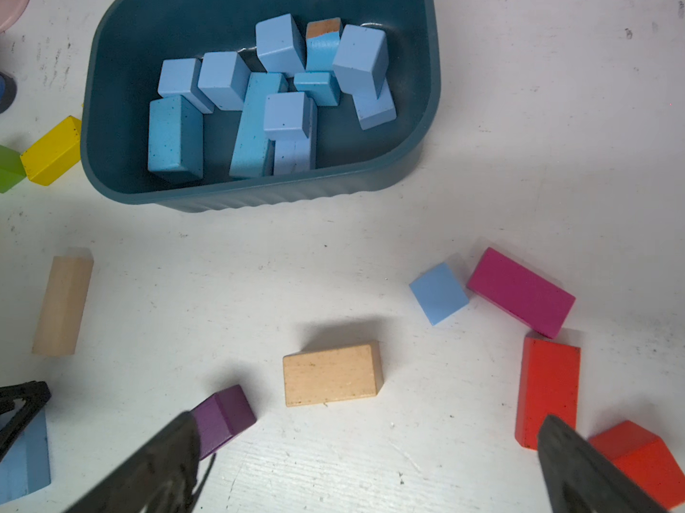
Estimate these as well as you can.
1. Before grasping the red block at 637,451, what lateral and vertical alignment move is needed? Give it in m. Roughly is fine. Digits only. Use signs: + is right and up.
0.14, -0.08
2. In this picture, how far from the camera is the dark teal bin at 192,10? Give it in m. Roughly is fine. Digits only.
0.27
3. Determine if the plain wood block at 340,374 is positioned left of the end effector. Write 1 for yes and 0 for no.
1
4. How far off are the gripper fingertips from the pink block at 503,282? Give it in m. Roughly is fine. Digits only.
0.15
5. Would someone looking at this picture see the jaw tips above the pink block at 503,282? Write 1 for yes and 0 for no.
0
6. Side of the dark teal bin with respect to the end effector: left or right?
left
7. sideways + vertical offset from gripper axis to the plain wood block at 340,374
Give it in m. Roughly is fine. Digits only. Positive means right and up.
-0.02, -0.07
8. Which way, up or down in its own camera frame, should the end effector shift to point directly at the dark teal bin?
up
